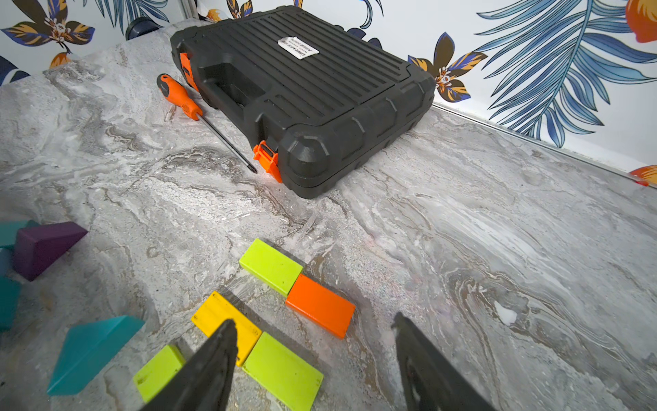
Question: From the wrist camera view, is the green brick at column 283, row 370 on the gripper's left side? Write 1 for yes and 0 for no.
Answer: 1

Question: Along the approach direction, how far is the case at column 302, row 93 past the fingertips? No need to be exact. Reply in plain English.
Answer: The case at column 302, row 93 is 27 centimetres ahead.

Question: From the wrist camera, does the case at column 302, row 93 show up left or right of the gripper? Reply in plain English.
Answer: Easy: left.

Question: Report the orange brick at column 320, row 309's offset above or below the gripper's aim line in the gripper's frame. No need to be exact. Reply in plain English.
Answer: It's 9 centimetres down.

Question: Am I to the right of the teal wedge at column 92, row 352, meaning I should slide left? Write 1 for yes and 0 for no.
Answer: 1

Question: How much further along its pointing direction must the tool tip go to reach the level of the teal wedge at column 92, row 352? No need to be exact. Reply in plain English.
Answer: Approximately 5 centimetres.

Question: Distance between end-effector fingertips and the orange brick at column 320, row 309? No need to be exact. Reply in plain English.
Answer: approx 13 centimetres

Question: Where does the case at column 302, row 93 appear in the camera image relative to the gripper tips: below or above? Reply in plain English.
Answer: In the camera image, the case at column 302, row 93 is above the gripper tips.

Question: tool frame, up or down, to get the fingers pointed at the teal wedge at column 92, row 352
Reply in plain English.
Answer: Move the gripper down.

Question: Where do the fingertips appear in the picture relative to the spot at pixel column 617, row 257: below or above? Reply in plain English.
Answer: The fingertips appear below the spot at pixel column 617, row 257 in the picture.

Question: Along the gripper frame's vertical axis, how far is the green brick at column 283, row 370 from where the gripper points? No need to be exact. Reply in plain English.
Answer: Move 11 centimetres down.

